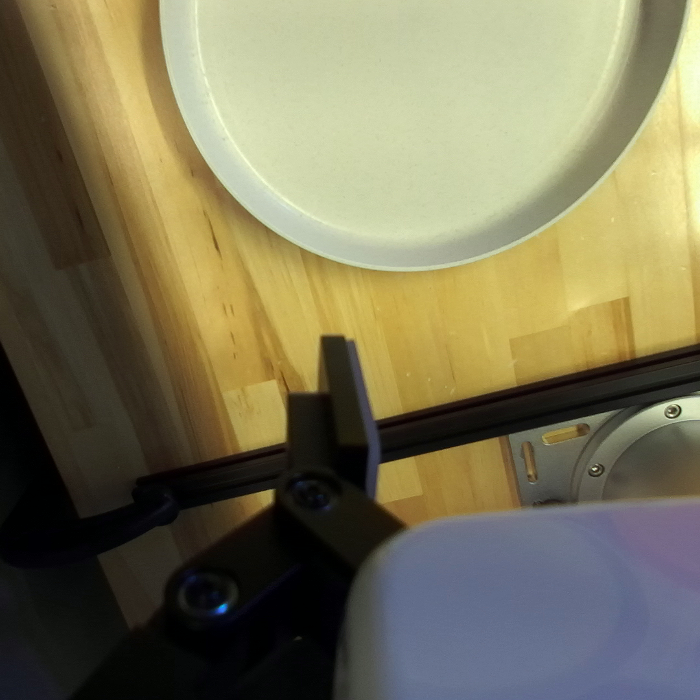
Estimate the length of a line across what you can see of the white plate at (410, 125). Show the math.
Real size ~ 22.5 cm
Edge pixels: (192, 135), (636, 135)
Size in pixels = 636 - 192 = 444 px
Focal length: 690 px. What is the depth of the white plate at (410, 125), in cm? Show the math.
Depth = focal length * real size / size in pixels = 690 * 22.5 / 444 = 35.0 cm
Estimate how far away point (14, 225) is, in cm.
39.1
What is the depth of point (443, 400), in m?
0.421
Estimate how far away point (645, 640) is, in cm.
6.5
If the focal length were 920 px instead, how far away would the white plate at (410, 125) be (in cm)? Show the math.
Depth = focal length * real size / size in pixels = 920 * 22.5 / 444 = 46.6 cm
